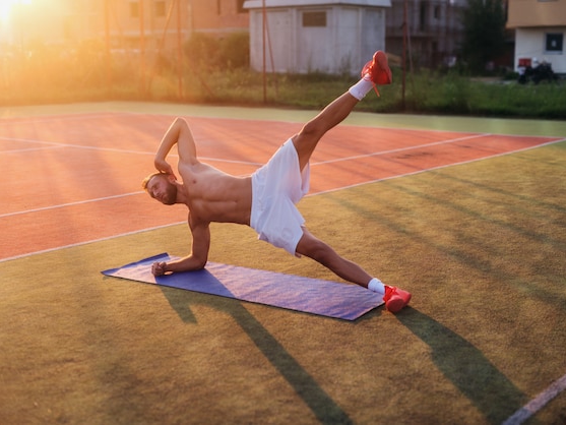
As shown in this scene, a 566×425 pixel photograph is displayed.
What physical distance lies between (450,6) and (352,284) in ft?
157

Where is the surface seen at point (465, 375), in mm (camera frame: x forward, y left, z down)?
(3782, -834, 744)

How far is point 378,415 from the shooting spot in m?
3.37

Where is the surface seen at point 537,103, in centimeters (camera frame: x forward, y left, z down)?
(1791, -549, -236)

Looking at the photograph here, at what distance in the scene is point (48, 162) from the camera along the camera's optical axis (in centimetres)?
1172

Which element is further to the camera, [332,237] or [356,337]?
[332,237]

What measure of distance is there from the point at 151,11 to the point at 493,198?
124 ft

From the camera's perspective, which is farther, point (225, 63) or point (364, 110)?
point (225, 63)

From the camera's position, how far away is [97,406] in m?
3.51

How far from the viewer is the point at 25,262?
599 cm

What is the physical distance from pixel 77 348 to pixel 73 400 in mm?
675

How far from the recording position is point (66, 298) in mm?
5100

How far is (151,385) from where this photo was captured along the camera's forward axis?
146 inches

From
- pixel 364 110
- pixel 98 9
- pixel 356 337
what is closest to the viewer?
pixel 356 337

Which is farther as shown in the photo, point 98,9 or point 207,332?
point 98,9

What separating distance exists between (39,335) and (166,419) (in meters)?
1.35

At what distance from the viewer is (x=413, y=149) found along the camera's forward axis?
487 inches

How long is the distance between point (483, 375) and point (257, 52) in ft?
103

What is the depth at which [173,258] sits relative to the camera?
6072mm

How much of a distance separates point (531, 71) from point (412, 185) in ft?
79.0

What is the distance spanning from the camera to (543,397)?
3.52 meters

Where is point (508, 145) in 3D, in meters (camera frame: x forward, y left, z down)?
(12.57, -3.42, -1.01)

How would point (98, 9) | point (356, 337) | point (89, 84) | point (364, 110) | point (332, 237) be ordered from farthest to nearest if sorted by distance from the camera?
point (98, 9) → point (89, 84) → point (364, 110) → point (332, 237) → point (356, 337)
